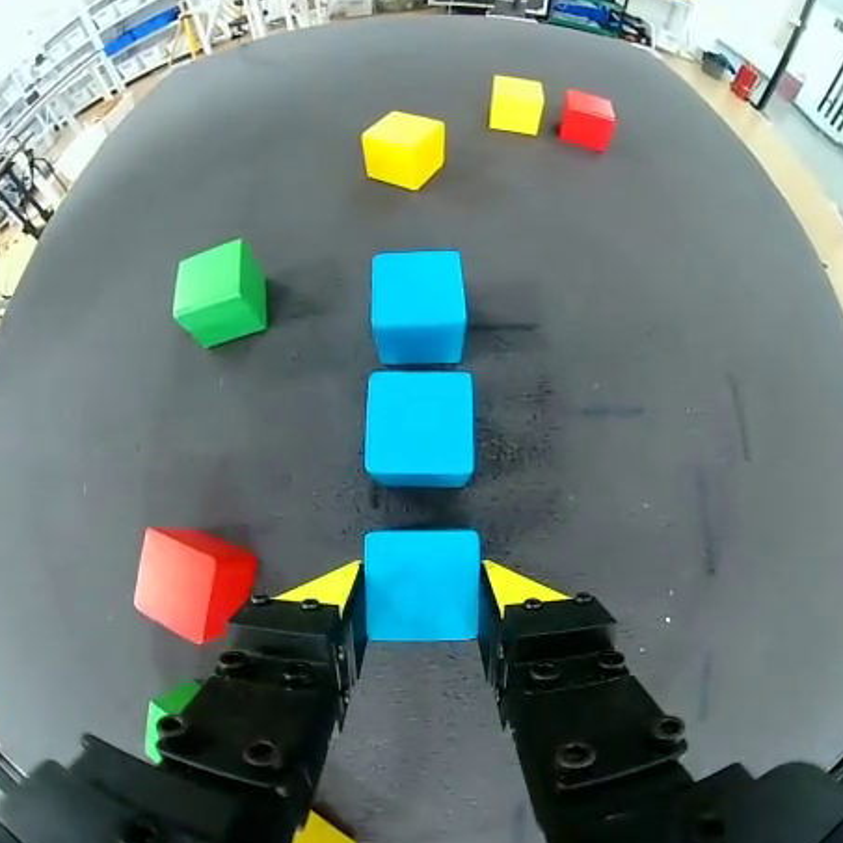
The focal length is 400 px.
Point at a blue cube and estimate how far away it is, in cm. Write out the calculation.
Location: (417, 287)
Edges: (373, 307), (466, 307)
Size in the image = 466 - 373 = 93 px
Physical size: about 2.9 cm
Distance from the camera = focal length * physical size / size in the image = 400 * 2.9 / 93 = 12.5 cm
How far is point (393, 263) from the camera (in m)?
0.122
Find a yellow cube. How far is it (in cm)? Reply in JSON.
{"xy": [401, 144], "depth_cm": 14.5}
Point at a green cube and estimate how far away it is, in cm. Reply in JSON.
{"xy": [220, 302], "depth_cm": 12.2}
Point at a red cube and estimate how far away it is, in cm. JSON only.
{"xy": [194, 577], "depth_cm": 9.3}
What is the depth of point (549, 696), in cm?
5.5
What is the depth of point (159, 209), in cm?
17.8
